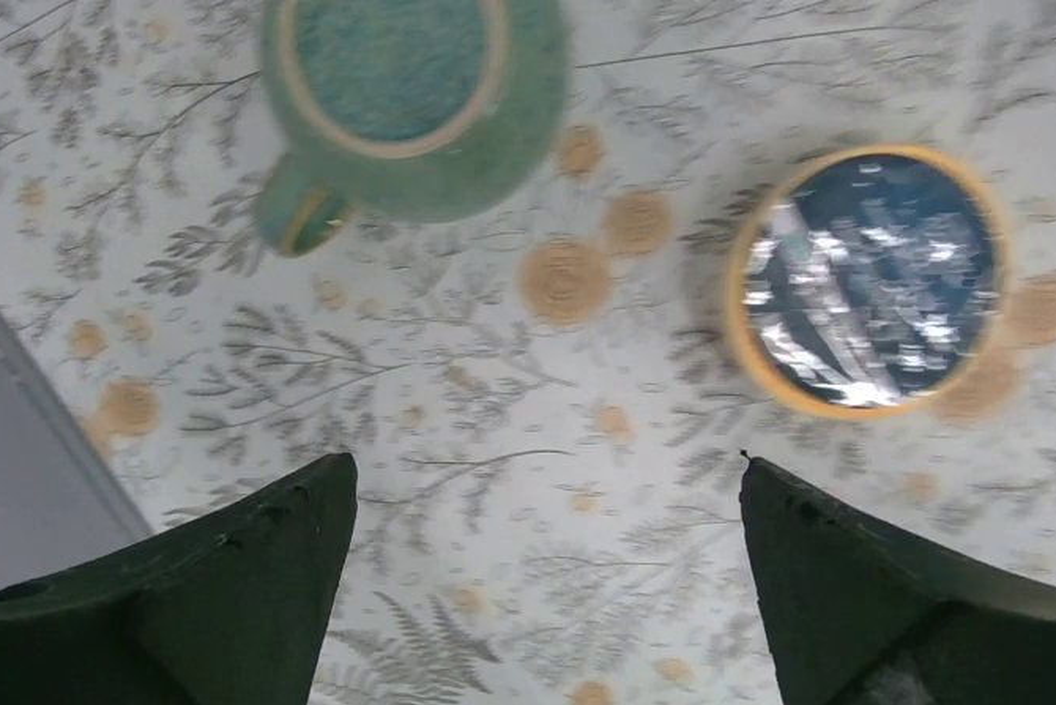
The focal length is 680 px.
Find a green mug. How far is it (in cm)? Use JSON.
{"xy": [418, 95], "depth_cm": 20.9}
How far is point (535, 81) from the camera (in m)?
0.215
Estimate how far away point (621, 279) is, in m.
0.299
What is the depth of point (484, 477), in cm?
32.4
